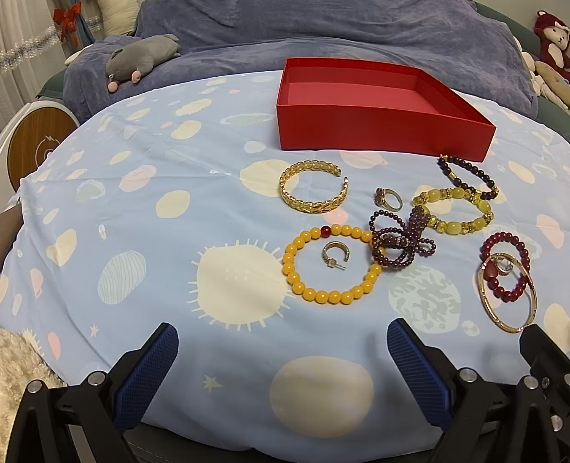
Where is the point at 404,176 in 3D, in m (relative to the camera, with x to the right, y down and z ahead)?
(0.109, -0.051, 0.216)

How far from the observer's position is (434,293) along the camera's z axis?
0.468 ft

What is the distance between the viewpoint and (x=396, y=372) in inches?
4.47

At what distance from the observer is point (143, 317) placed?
0.144 metres

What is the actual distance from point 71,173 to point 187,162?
229 mm

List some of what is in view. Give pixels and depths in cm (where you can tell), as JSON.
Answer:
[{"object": "thin gold bangle", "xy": [486, 301]}, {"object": "empty red box", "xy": [377, 112], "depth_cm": 21.2}, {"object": "small earring", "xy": [335, 255], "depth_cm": 16.7}, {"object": "grey plush toy", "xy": [141, 60], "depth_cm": 82.3}, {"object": "ring", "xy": [388, 199]}, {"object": "purple bead strand", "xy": [402, 243]}]

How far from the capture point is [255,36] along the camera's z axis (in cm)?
104.1

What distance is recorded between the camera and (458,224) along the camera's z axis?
0.170 metres

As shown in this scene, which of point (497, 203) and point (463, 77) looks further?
point (463, 77)

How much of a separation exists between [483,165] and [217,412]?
343 millimetres

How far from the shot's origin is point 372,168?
8.90 inches

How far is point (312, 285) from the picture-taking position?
154 millimetres

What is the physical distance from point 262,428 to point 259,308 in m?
0.069

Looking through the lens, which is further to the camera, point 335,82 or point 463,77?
point 463,77

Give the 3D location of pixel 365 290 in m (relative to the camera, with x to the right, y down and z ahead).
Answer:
(0.048, 0.035, 0.147)

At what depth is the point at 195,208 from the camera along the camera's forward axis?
207 mm

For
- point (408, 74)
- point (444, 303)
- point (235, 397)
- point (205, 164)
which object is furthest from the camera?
point (408, 74)

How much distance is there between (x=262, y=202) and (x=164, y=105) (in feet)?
1.201
